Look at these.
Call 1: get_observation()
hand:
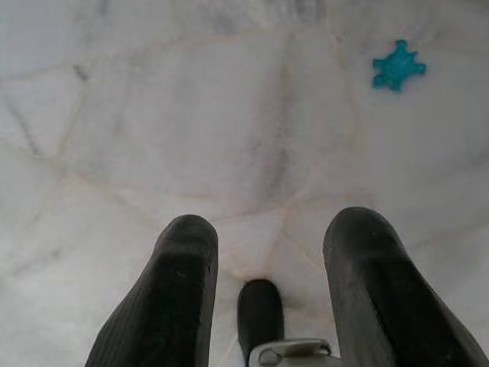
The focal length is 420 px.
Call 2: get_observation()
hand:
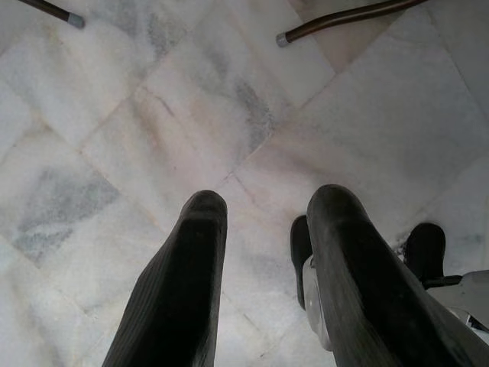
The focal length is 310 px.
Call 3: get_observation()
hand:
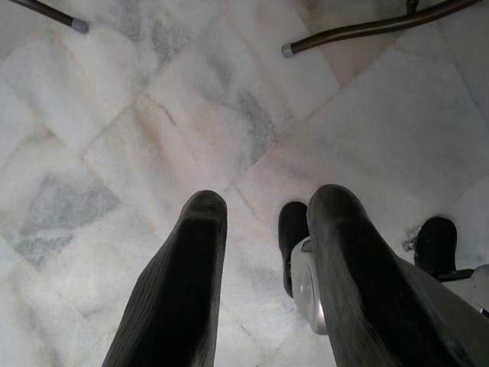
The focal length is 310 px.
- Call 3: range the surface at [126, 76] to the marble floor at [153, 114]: 103mm
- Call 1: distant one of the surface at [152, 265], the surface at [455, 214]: the surface at [455, 214]
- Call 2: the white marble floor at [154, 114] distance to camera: 659mm
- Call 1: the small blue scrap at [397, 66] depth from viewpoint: 694mm
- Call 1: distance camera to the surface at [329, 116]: 682mm
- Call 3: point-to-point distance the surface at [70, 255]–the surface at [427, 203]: 757mm
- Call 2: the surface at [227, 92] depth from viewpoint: 651mm
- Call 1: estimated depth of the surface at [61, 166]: 667mm
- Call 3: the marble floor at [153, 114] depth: 655mm
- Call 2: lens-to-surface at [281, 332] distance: 639mm
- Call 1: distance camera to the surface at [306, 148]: 673mm
